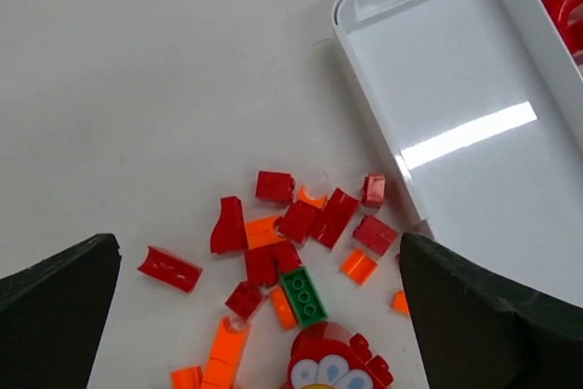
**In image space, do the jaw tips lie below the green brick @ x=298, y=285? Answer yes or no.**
No

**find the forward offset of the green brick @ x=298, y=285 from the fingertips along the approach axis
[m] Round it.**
0.05 m

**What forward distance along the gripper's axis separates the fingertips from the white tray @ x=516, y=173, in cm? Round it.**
9 cm

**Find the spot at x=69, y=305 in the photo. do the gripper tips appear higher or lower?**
Higher

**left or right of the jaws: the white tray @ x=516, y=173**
Right

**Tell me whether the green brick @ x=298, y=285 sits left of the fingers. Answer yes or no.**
No

